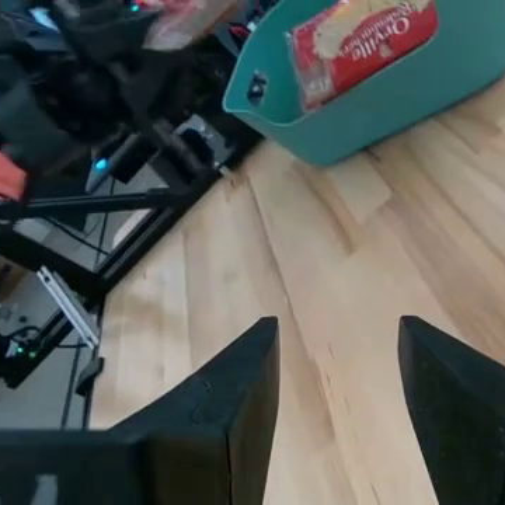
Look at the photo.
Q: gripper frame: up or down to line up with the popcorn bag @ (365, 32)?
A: You'd move up.
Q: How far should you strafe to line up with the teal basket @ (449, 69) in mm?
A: Roughly 108 millimeters right.
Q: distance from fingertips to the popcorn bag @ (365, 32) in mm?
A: I estimate 345 millimeters.
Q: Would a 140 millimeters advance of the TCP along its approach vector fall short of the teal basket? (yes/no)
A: Yes.
